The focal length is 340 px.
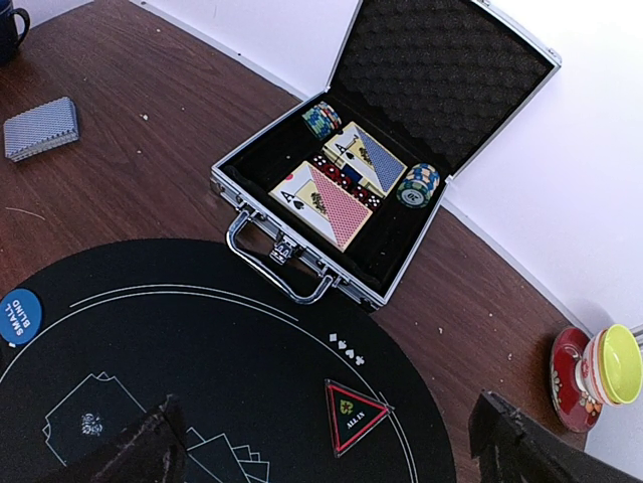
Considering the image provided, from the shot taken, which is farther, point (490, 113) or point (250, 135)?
point (250, 135)

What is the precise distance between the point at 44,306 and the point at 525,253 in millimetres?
589

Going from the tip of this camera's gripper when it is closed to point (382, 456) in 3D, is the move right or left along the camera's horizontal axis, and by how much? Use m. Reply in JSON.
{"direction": "right", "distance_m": 0.048}

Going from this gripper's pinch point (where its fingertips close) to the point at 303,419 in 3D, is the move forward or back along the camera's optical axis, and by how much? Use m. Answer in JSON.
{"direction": "forward", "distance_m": 0.163}

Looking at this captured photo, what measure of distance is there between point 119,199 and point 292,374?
23.1 centimetres

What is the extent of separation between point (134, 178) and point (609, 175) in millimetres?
538

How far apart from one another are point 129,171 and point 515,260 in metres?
0.529

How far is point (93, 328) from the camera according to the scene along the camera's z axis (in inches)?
8.97

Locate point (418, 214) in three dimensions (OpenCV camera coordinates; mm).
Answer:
(104, -27, 377)

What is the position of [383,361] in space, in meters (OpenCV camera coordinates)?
(0.053, 0.115, 0.303)

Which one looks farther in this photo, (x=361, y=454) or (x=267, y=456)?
(x=361, y=454)

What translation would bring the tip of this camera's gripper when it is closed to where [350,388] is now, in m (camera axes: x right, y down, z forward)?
(0.019, 0.077, 0.188)

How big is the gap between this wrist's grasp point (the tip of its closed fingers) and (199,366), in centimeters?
19.2

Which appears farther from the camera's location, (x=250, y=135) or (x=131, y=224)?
(x=250, y=135)

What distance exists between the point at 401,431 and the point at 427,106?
1.148ft

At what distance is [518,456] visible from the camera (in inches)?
2.55

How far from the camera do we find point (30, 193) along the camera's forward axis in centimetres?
25.3

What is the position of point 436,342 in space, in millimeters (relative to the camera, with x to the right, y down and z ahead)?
(116, 109, 336)

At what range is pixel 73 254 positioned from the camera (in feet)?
0.817

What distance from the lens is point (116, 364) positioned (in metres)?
0.222

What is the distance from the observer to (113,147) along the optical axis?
1.022 feet

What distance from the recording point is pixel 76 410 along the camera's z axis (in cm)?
19.2

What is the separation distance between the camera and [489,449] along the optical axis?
80 millimetres

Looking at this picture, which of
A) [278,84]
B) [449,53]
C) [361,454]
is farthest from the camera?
[278,84]

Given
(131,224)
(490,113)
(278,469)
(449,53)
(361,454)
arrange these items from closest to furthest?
(278,469)
(361,454)
(131,224)
(449,53)
(490,113)

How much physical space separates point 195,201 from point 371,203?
18.4 centimetres

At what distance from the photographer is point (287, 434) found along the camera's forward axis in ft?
0.803
